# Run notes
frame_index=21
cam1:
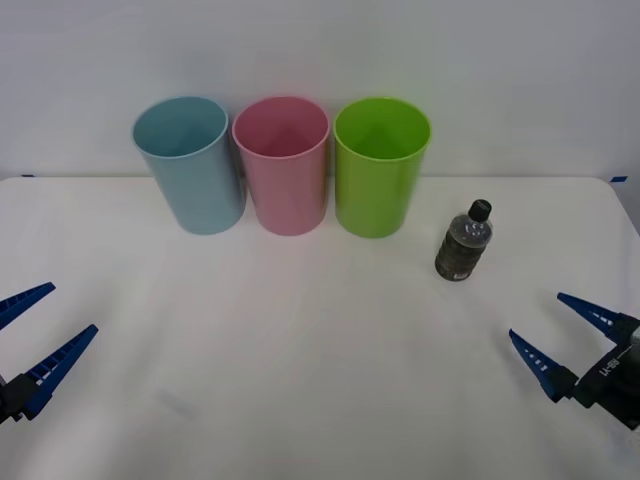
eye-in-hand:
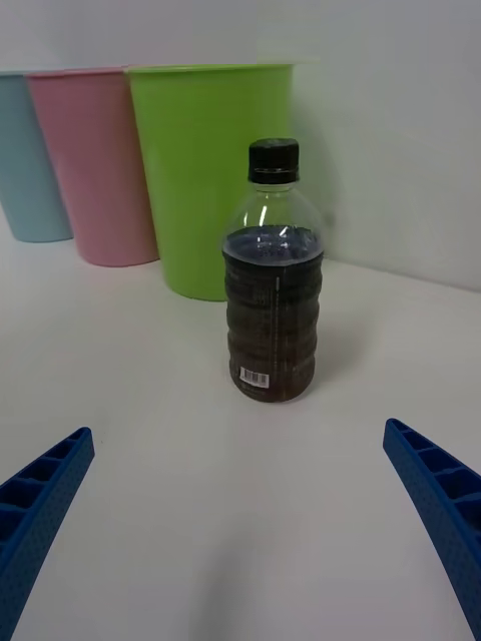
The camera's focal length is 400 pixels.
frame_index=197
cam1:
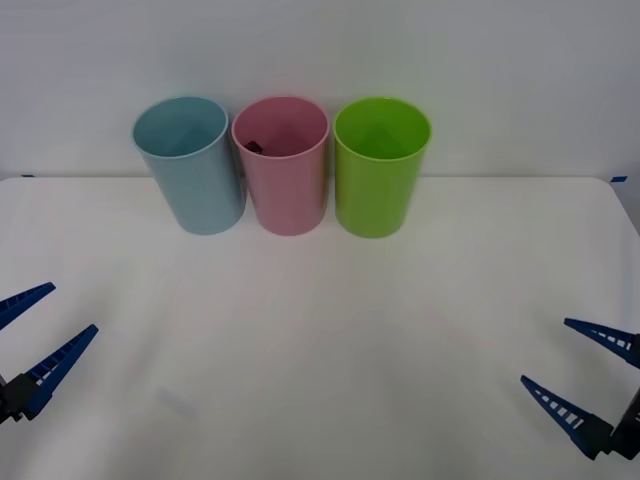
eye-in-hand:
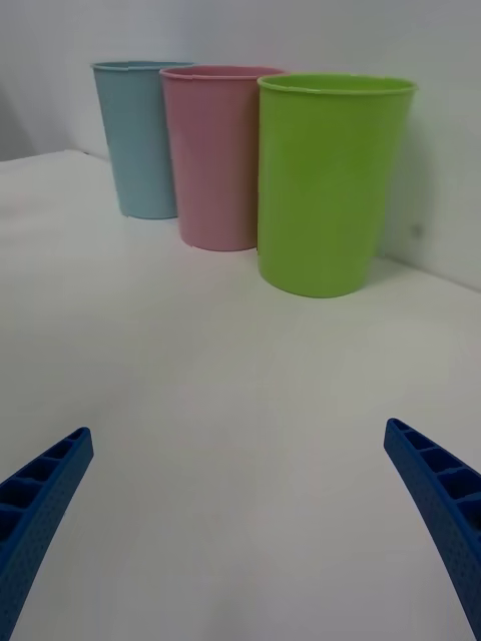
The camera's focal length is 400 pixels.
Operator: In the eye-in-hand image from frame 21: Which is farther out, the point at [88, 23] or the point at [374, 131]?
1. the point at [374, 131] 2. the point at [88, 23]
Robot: 2
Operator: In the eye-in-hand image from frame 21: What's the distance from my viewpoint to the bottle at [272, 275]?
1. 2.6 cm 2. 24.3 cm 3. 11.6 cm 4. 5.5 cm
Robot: 2
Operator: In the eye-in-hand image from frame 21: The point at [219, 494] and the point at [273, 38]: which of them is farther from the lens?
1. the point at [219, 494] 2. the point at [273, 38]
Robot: 2
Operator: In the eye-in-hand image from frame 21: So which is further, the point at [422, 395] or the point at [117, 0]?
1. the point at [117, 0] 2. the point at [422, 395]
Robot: 1
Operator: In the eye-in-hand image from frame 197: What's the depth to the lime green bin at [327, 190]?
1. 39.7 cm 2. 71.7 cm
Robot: 1
